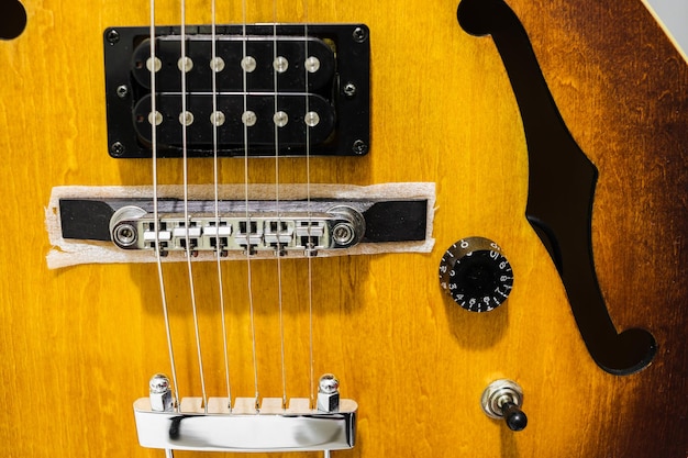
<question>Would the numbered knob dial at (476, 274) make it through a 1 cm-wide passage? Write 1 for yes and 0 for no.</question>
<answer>0</answer>
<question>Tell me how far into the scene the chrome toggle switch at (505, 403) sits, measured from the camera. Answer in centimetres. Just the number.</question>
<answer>33.3</answer>
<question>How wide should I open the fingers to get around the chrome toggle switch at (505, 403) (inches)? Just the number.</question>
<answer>0.6</answer>
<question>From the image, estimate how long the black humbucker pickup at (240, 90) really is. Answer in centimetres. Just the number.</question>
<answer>8.7</answer>
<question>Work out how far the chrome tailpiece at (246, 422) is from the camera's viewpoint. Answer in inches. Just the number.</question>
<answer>12.7</answer>
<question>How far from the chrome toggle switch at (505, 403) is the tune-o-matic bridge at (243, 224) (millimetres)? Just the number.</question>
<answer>111</answer>
